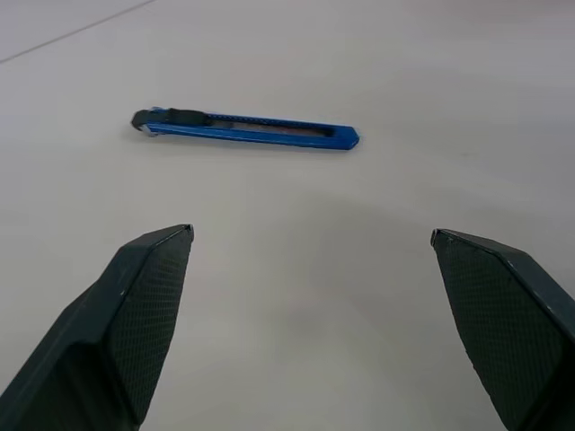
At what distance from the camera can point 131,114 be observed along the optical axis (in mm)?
207

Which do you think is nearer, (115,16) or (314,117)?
(314,117)

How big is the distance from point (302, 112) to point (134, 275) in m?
0.148

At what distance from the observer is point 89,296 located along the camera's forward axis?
2.47 inches

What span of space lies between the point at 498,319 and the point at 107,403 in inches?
2.99

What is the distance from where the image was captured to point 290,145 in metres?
0.180

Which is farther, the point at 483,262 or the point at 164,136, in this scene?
the point at 164,136

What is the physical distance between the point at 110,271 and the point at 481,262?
0.077 meters

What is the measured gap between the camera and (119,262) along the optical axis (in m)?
0.069

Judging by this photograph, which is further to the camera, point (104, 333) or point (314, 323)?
point (314, 323)

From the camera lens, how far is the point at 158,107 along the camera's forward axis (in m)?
0.208

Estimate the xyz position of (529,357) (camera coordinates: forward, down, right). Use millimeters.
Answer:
(63, 26, 44)

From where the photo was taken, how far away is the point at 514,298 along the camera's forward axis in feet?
0.219

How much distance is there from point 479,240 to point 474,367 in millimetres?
30

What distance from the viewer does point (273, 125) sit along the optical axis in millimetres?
188

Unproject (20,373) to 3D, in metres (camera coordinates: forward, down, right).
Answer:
(0.054, 0.024, -0.041)

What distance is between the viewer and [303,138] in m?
0.179
